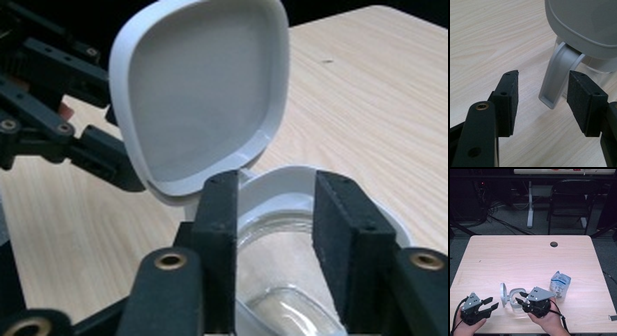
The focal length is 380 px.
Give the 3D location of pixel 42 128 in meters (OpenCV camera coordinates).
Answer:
(-0.079, -0.017, 0.169)

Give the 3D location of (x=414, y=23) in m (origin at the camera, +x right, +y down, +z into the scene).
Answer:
(0.284, -0.215, 0.547)

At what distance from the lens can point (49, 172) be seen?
1.092 ft

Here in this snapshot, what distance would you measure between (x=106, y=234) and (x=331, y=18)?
1.542 ft

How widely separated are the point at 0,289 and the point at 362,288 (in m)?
0.337

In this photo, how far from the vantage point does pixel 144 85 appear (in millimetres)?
133

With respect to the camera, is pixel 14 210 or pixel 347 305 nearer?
pixel 347 305

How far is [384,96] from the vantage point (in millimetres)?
402

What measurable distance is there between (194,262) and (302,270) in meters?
0.193

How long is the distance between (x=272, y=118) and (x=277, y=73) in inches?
0.85

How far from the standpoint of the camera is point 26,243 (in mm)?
277

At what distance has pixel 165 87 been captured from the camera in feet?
0.460

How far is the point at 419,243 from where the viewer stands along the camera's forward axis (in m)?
0.258

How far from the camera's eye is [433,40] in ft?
1.639

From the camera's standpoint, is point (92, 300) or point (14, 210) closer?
point (92, 300)

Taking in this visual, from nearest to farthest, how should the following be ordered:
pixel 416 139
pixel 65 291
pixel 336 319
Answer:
pixel 336 319, pixel 65 291, pixel 416 139

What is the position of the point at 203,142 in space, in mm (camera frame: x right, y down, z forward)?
(-9, -11, 165)

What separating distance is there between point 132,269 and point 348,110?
26.3cm

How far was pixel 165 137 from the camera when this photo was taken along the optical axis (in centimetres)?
15.1

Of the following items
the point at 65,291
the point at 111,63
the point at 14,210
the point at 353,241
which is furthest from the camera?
the point at 14,210

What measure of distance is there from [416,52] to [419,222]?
296mm

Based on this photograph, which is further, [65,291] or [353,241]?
[65,291]

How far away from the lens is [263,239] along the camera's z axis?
10.49 inches
